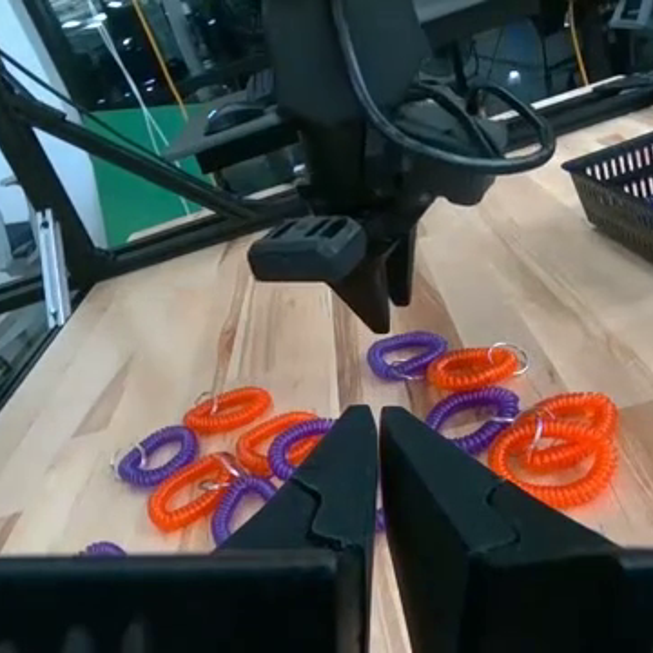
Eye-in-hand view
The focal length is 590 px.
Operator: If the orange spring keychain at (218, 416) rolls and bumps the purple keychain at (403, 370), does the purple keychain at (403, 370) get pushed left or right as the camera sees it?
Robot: right
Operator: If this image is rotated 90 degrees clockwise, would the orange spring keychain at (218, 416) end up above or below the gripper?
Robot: above
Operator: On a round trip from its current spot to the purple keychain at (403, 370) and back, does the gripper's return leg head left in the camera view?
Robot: yes
